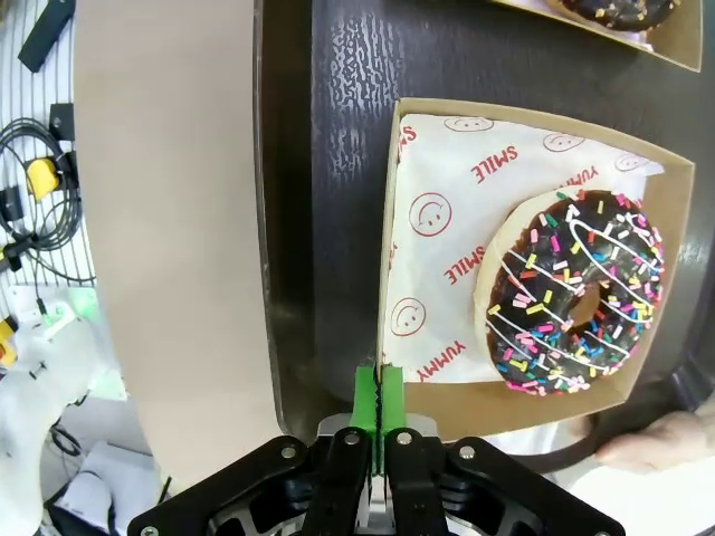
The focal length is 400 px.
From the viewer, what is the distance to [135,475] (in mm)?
1600

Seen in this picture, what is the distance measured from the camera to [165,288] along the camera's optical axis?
0.44 metres

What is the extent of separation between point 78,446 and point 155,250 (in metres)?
2.15

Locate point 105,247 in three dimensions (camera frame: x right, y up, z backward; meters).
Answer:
(-0.299, 0.035, -0.415)

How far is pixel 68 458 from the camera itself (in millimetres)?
1805

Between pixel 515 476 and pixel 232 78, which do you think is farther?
pixel 232 78

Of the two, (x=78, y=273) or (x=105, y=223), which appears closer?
(x=105, y=223)

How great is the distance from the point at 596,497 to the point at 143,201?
91.5 centimetres

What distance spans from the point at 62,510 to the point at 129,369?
167.7 cm

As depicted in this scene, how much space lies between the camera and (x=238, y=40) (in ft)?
1.11

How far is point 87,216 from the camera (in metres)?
0.40

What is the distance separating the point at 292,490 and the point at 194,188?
1.206ft

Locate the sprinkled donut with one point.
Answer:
(572, 293)

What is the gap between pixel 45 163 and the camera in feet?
1.56

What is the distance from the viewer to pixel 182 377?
1.587 feet

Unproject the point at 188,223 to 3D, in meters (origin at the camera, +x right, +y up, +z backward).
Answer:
(-0.182, 0.057, -0.408)

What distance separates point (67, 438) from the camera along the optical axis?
5.732 ft

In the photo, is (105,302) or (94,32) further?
(105,302)
